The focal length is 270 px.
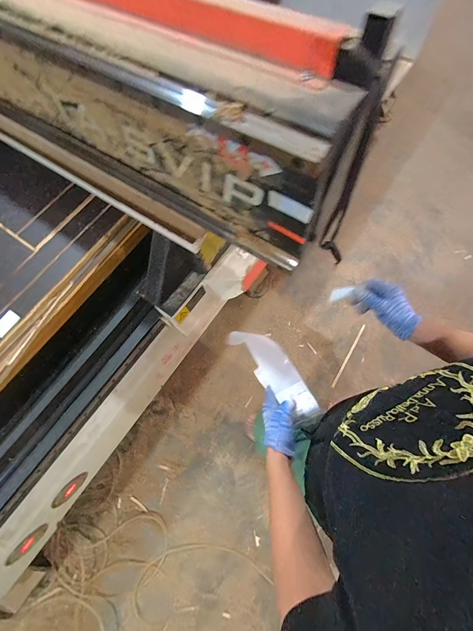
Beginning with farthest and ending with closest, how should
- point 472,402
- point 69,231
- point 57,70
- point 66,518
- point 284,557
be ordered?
point 66,518, point 69,231, point 57,70, point 284,557, point 472,402

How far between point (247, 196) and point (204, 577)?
1.433 meters

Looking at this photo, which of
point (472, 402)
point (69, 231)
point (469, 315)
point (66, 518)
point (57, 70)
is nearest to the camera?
point (472, 402)

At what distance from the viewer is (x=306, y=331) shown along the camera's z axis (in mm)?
1362

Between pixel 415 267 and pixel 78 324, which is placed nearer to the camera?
pixel 78 324

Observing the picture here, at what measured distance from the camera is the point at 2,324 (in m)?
0.644

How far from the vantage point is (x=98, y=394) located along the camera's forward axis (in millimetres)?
832

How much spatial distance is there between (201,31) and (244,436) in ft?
4.291

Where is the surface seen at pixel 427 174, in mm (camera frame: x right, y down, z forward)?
(1022, -756, 1448)

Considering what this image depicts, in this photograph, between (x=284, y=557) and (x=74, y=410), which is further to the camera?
(x=74, y=410)

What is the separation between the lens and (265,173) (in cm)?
31.5

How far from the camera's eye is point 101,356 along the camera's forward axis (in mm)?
841

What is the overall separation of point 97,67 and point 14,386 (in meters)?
0.762

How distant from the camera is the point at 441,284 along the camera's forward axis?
1358 mm

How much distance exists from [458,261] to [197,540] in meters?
1.811

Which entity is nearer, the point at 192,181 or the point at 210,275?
the point at 192,181

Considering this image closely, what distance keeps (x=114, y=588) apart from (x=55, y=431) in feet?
2.774

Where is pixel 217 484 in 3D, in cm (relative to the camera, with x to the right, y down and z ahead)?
(-8.2, 74.5, 119.1)

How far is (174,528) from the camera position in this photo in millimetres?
1145

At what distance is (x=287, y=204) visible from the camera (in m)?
0.335

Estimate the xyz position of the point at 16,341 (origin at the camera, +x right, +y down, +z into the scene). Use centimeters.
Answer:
(-52.6, 6.1, 64.6)

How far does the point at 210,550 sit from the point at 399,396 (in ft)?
4.055

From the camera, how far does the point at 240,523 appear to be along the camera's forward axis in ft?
3.777
